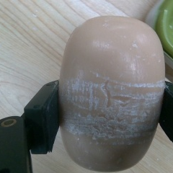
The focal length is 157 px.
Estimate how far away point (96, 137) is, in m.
0.077
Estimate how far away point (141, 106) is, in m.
0.073
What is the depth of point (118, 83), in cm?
6.8
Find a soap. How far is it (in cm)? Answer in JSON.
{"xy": [112, 89], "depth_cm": 6.9}
